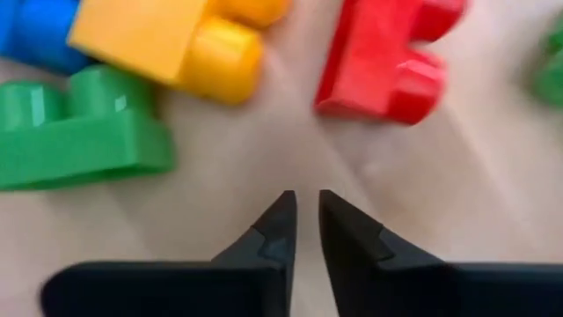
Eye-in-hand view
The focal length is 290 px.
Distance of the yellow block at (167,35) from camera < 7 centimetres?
Nope.
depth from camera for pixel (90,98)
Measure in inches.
Approximately 3.8 inches.
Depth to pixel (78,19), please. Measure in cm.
Approximately 9.2 centimetres.
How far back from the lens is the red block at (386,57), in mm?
Approximately 88 millimetres.
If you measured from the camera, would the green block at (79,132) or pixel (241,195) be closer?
The green block at (79,132).
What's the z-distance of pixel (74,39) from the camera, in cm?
Approximately 9.2 centimetres.
